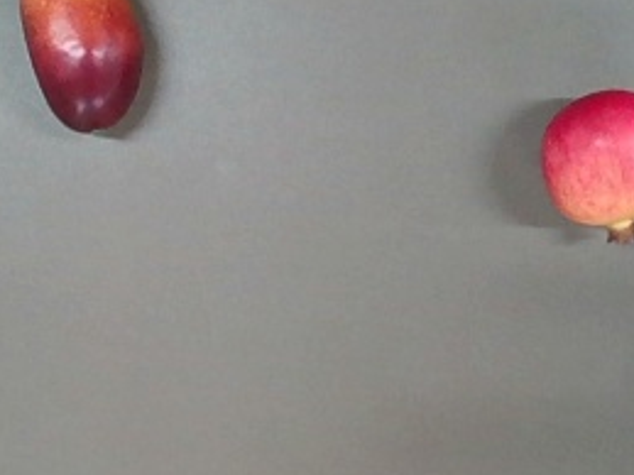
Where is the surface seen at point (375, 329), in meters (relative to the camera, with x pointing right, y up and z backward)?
(0.038, -0.061, -0.618)

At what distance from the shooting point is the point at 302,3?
0.60 metres

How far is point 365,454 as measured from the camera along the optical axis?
0.63m

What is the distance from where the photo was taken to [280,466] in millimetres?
631

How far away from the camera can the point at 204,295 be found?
0.62 meters

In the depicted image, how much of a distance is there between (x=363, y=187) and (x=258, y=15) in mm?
124

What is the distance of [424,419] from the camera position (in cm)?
62.3

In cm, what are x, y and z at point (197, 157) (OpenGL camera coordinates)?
(-7.7, 5.0, -61.2)

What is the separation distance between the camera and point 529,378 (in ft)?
2.03

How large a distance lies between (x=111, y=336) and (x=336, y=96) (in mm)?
215

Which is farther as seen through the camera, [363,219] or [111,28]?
[363,219]

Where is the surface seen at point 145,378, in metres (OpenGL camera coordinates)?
(-0.115, -0.095, -0.628)

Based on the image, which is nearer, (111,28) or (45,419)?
(111,28)

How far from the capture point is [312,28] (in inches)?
23.65

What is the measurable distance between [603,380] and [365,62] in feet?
0.83

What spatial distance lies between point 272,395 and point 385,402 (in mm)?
75

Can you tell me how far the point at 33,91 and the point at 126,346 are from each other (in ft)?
0.57

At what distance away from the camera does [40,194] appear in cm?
61.9

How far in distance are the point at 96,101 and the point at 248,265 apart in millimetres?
141

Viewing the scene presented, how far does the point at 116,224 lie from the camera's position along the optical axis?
2.029 feet

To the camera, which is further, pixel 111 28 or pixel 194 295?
pixel 194 295
